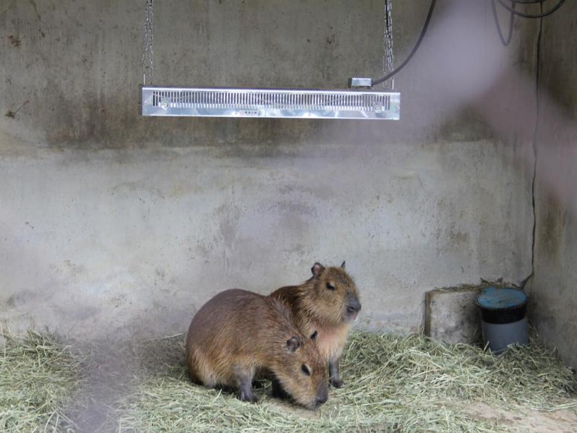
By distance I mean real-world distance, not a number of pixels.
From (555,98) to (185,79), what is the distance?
104 inches

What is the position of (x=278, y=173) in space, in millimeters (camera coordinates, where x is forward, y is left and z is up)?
(6201, 76, 318)

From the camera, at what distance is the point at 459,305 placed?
649cm

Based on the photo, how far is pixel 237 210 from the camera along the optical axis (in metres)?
6.17

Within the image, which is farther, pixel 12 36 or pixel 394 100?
pixel 12 36

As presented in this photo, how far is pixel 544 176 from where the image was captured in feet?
20.6

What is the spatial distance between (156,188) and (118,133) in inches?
18.3

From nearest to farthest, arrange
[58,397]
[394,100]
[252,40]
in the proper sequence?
[394,100] → [58,397] → [252,40]

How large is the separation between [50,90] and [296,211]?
1.93 meters

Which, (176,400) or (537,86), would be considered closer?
(176,400)

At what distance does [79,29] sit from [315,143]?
1.83 meters

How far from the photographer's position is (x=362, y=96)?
13.9ft

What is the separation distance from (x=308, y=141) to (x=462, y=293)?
5.48 ft

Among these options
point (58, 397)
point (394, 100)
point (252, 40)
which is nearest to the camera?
point (394, 100)

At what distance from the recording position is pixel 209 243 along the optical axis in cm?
616

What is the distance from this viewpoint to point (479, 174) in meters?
6.52

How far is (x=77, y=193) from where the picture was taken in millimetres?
5948

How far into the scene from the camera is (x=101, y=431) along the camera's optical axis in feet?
15.2

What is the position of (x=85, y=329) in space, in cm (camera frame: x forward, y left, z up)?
(604, 143, -80)

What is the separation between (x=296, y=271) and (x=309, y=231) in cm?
31

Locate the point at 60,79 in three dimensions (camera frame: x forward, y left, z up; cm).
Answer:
(582, 156, 94)

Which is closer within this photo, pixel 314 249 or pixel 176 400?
pixel 176 400

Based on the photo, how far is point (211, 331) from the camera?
211 inches
